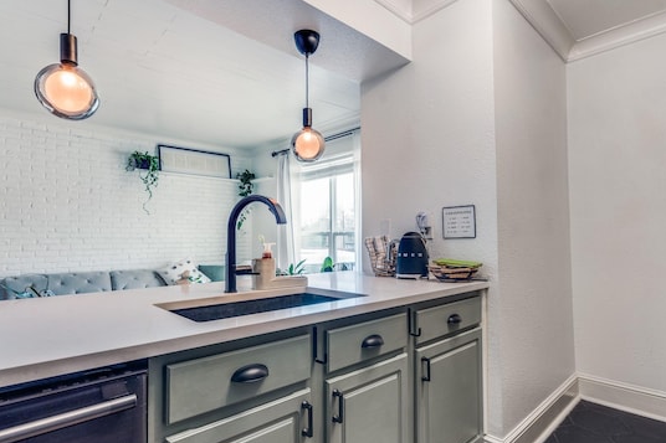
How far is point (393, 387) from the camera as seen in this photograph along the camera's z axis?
1.30 metres

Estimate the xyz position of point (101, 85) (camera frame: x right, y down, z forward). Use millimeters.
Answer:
(-1960, -1154, 3160)

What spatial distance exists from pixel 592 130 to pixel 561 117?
8.7 inches

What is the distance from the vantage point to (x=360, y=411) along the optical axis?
118 centimetres

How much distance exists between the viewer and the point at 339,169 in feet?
14.7

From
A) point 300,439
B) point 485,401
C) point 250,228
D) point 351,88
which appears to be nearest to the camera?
point 300,439

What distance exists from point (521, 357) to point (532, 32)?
6.11 feet

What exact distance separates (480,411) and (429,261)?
758mm

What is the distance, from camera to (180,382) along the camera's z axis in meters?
0.80

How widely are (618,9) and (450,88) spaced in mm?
1219

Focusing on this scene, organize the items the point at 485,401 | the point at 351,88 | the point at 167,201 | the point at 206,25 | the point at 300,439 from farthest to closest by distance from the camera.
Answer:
the point at 167,201, the point at 351,88, the point at 206,25, the point at 485,401, the point at 300,439

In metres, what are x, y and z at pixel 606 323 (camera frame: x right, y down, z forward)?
(1.80, 0.67, 2.42)

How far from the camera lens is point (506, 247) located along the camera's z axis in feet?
6.08

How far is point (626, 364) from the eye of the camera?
2328mm

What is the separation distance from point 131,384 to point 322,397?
1.82ft

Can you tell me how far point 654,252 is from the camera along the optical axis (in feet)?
7.43

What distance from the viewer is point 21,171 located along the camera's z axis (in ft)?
12.5

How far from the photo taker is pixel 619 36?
7.87ft

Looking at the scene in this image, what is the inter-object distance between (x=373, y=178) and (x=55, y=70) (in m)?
1.68

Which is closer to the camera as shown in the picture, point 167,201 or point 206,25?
point 206,25

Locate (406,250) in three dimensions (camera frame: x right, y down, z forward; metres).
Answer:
(0.39, 0.15, 1.96)

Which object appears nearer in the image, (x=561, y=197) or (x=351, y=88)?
(x=561, y=197)

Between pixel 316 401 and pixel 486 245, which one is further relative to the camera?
pixel 486 245
